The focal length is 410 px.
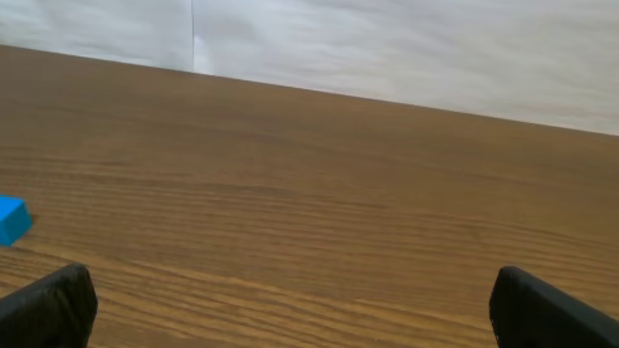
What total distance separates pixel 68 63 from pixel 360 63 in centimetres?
44.5

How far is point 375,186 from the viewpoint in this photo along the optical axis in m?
0.442

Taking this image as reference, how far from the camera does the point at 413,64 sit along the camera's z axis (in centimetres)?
59.6

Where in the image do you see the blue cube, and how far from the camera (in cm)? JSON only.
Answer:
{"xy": [0, 219], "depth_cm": 30.1}

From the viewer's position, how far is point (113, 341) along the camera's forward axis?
0.262 meters

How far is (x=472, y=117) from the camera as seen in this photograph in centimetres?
62.1

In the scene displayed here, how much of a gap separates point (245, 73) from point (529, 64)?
0.406m

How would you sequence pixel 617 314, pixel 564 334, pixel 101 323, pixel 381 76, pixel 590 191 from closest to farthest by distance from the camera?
pixel 564 334, pixel 101 323, pixel 617 314, pixel 590 191, pixel 381 76

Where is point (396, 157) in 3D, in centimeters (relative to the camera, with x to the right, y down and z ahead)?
(10.4, -2.0, 49.7)

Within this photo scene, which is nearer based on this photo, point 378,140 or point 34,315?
point 34,315

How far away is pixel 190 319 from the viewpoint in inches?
11.14

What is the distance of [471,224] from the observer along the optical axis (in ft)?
1.344

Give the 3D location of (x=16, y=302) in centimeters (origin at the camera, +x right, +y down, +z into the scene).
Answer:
(-5.6, 2.5, 7.7)

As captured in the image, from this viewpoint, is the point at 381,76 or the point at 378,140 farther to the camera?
the point at 381,76

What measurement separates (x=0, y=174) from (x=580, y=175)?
2.110ft

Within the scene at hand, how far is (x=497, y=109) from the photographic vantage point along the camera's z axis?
62.2cm

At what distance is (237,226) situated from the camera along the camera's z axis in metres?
0.365

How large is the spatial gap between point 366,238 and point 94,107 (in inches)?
14.95
